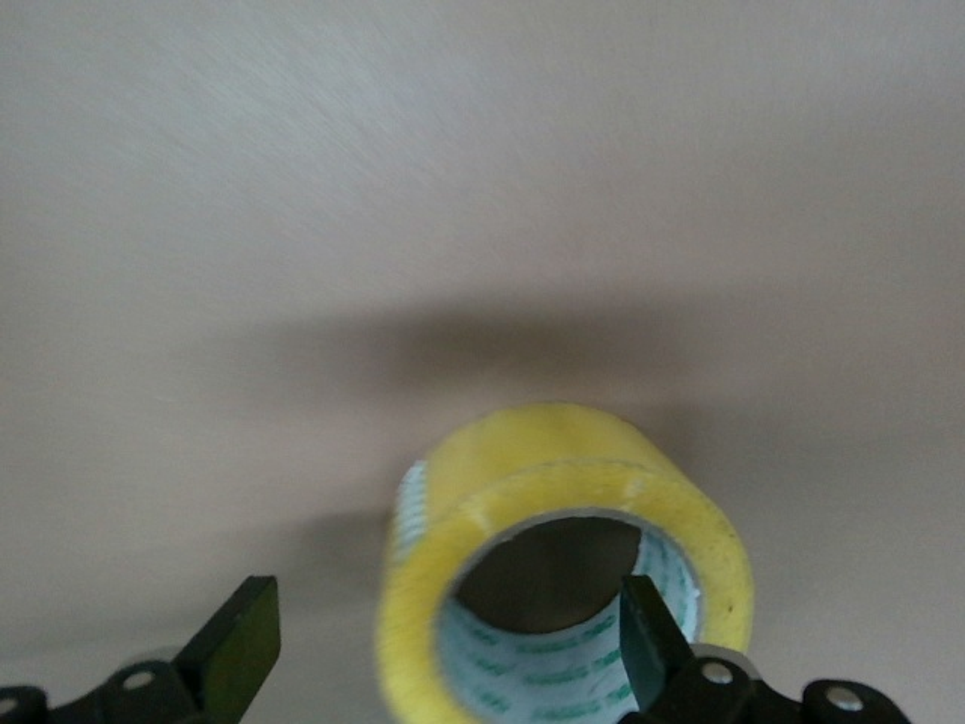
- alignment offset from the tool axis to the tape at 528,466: 21 millimeters to the right and 39 millimeters up
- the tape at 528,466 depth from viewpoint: 146 millimeters
